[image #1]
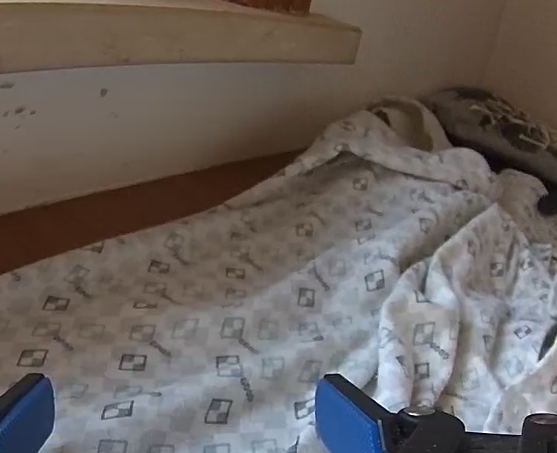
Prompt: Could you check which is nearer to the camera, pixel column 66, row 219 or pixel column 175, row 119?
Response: pixel column 66, row 219

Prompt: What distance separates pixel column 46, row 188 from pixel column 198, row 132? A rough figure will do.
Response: 11 cm

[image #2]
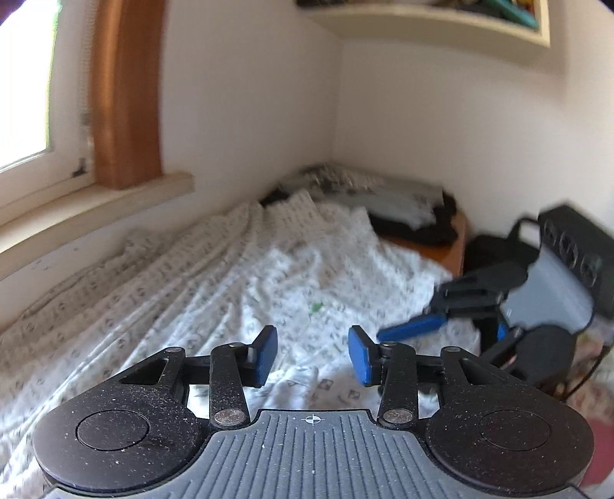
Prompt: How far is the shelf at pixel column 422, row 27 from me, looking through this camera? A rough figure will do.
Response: 51 cm

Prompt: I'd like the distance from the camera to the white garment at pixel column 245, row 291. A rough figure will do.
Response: 30 cm

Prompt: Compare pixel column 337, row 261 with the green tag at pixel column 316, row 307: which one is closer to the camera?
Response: the green tag at pixel column 316, row 307

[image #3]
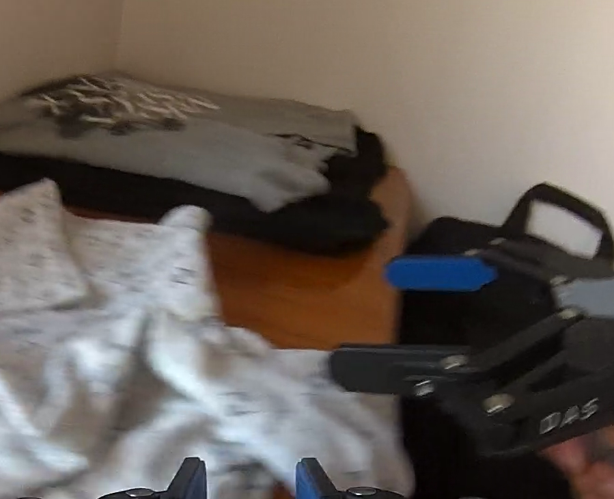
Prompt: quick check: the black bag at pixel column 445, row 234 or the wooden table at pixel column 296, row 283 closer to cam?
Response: the wooden table

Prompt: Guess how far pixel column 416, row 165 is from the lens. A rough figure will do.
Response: 65 cm

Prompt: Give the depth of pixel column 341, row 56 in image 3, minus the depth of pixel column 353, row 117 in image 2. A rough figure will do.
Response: -19 cm

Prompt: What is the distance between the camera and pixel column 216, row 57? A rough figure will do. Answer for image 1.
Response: 28 cm

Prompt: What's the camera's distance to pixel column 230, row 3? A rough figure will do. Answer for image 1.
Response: 32 cm

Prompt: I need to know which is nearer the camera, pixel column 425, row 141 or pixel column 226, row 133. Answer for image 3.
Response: pixel column 226, row 133

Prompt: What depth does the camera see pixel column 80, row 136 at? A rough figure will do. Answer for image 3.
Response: 38 cm

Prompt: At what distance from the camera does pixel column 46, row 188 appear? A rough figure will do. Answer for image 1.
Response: 28 cm

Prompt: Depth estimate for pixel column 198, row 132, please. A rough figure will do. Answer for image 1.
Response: 36 cm

